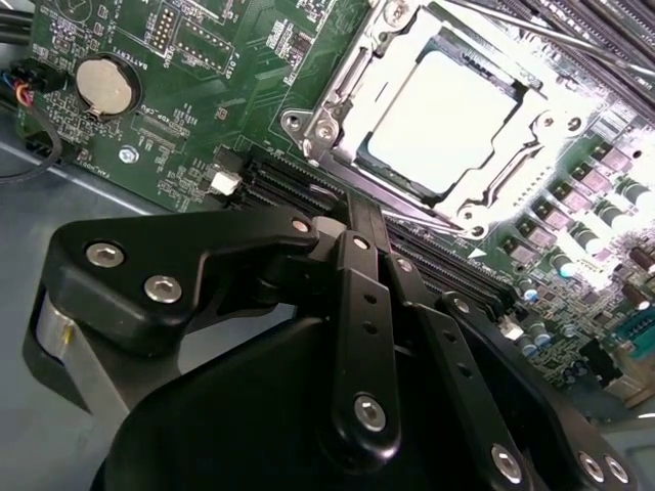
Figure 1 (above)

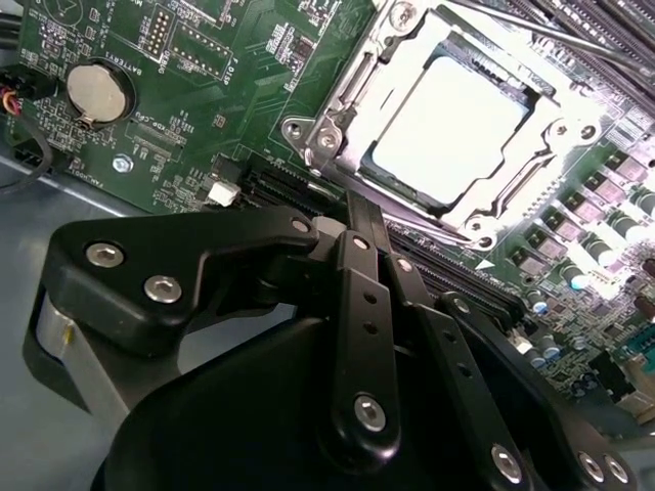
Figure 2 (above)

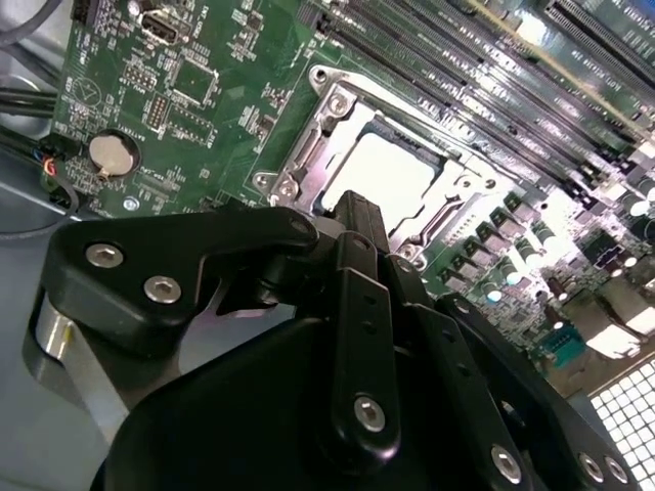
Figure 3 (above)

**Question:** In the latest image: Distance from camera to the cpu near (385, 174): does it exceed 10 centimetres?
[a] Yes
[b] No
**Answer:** a

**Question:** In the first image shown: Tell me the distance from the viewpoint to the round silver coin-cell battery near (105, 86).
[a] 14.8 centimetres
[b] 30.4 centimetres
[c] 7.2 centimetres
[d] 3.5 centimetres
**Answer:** a

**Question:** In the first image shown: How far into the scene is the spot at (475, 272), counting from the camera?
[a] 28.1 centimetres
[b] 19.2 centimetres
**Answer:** b

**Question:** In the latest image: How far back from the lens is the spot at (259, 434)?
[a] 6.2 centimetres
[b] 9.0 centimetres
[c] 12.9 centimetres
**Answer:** a

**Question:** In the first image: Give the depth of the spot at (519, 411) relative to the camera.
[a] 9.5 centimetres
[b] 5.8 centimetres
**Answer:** a

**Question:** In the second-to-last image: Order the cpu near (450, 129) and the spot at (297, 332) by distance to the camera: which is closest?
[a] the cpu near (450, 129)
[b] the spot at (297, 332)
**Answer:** b

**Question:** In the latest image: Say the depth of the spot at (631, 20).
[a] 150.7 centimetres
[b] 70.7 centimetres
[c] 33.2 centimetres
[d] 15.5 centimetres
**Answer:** d

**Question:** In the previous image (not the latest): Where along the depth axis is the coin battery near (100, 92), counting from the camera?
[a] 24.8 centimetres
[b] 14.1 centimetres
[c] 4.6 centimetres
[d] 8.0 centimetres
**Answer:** b

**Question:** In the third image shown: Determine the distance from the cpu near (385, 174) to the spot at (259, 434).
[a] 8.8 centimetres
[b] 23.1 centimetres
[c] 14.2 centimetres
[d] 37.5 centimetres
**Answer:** c

